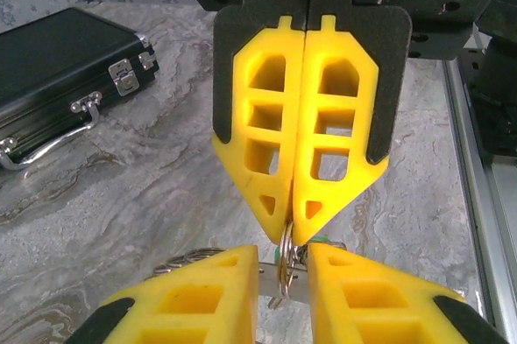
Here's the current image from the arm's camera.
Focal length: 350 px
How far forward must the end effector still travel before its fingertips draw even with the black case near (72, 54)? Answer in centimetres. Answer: 32.6
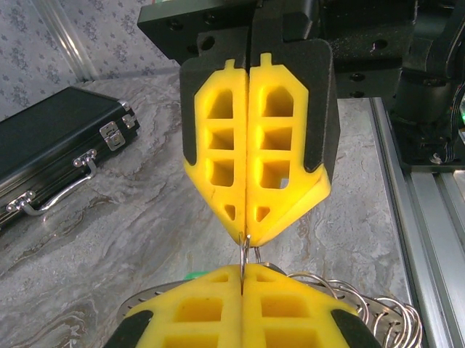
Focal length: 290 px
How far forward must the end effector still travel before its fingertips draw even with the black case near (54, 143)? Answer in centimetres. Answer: 29.5
